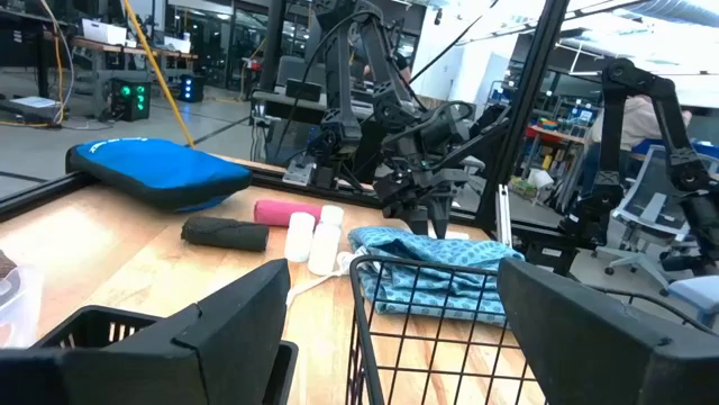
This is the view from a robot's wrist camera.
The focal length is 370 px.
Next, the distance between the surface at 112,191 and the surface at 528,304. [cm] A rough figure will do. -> 64
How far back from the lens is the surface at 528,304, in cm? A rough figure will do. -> 9
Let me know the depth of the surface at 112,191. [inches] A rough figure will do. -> 22
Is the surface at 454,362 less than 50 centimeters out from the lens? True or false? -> true
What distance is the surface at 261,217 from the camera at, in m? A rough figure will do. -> 0.56
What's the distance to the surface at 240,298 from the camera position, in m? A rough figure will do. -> 0.08
